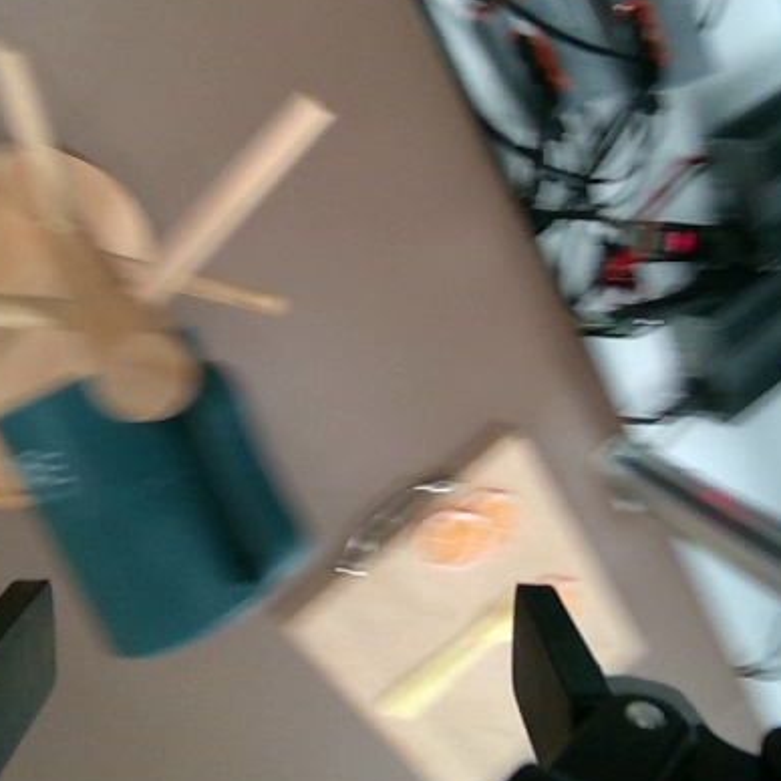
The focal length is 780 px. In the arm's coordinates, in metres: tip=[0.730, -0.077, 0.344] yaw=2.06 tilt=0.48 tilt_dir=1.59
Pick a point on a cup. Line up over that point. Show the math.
Cup: pixel (158, 518)
Where the gripper would land: (178, 462)
Gap right in the image ≈ -0.008 m
Gap up in the image ≈ -0.017 m
Image right, in the arm's axes = (cos(yaw), sin(yaw)) = (cos(2.06), sin(2.06)) = (-0.470, 0.883)
Image up, in the arm's axes = (-sin(yaw), cos(yaw)) = (-0.883, -0.470)
Move = gap right × image right + gap up × image up = -0.008 × (-0.470, 0.883) + (-0.017) × (-0.883, -0.470) = (0.019, 0.001) m
Goal = tip + move = (0.730, -0.077) + (0.019, 0.001) = (0.749, -0.076) m
Distance to move = √(0.019² + 0.001²) = 0.019 m
Lined up before moving (within 0.02 m)? 0.019 < 0.02, so yes
